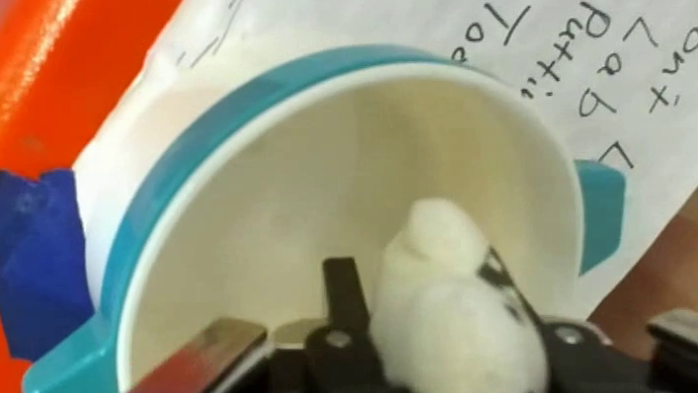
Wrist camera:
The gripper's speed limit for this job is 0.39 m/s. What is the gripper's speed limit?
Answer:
The gripper's speed limit is 0.39 m/s.
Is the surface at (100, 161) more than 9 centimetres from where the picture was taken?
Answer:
Yes.
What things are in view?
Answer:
A round two-handled container, a white plush-like object, gripper jaws, a sheet of paper with handwriting, blue tape and a red-orange surface are in view.
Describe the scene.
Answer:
A gripper holds a soft white object with dark markings over a round, open container. The container rests on a white sheet with handwriting. A red-orange item and a piece of blue tape are at the left, and a brown surface shows at the right.
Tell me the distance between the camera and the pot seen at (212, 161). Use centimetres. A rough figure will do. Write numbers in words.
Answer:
Fourteen centimetres.
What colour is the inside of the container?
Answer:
Cream or off-white
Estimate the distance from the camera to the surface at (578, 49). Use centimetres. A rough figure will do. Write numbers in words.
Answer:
Twenty-four centimetres.
